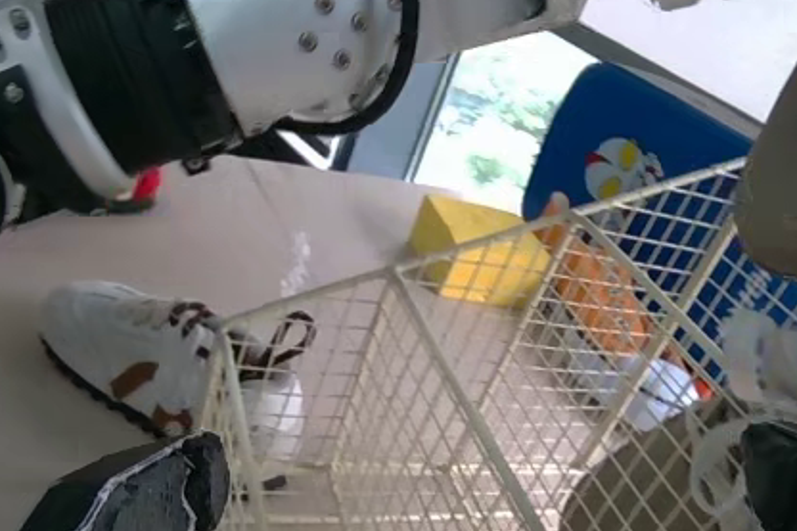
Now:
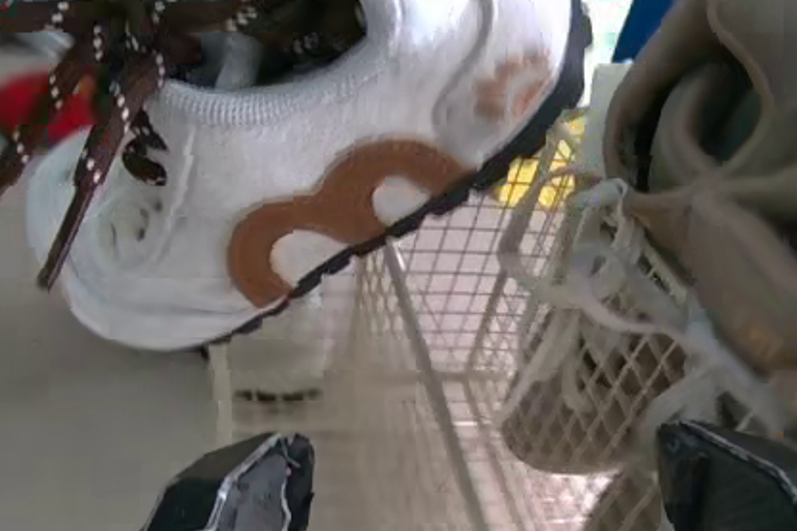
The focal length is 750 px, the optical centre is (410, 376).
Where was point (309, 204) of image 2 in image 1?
moved
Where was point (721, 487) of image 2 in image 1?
on the gripper
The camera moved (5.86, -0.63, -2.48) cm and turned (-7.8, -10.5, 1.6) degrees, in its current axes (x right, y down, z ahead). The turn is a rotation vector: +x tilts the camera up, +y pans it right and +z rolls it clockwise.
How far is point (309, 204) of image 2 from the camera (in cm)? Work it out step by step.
In image 1: it moved, so can't triangulate
Estimated depth ≈ 19.2 cm
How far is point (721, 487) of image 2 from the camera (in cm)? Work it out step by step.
In image 1: it moves with the camera, so can't triangulate
Estimated depth ≈ 8.8 cm
